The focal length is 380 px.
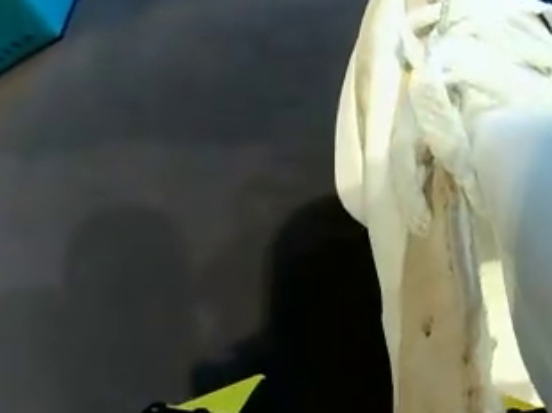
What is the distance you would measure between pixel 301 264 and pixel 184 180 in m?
0.072

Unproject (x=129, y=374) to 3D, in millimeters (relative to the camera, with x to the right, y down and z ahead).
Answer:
(-77, 79, 164)

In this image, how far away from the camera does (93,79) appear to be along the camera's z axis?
0.221 m

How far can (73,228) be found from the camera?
0.630 feet

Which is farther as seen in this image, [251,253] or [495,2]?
[251,253]

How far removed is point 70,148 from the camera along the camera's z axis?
208 mm

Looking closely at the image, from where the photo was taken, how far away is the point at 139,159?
0.194 meters

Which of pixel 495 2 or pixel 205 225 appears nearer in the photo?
pixel 495 2

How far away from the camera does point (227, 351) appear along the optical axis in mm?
158

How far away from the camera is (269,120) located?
0.603 feet

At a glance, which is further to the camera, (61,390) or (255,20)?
(255,20)

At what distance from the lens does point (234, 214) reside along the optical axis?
0.174 metres

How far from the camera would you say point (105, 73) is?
0.219m

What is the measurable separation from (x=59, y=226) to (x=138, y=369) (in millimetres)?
94

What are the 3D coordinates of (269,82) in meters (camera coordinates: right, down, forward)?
(-0.005, -0.064, 0.191)

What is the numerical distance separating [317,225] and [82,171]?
0.463 feet

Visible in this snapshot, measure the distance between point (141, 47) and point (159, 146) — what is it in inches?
3.16

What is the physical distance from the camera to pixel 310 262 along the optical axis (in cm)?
16.1

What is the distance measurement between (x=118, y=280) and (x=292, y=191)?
9.9 cm

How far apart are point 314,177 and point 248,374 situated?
9.3 cm

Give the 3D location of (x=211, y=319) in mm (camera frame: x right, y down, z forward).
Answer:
(-31, 50, 163)

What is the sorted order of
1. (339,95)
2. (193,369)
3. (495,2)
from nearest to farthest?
(495,2) → (193,369) → (339,95)

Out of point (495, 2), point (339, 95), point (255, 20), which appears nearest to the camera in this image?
point (495, 2)
